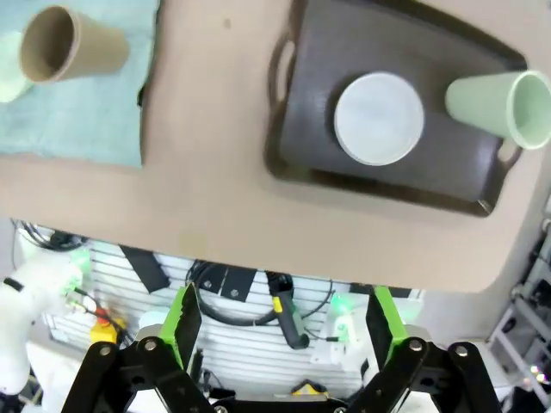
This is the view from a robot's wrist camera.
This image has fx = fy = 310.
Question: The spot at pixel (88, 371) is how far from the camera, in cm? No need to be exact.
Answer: I'd say 8 centimetres.

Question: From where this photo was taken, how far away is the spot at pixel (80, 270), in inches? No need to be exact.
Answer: Maybe 26 inches.

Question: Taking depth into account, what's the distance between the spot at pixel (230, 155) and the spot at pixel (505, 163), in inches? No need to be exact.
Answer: 18 inches

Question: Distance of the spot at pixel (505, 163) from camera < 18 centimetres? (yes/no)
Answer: No.

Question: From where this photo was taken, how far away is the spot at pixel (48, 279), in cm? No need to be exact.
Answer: That's 56 centimetres.

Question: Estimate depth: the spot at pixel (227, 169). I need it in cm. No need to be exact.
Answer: 44 centimetres or so.

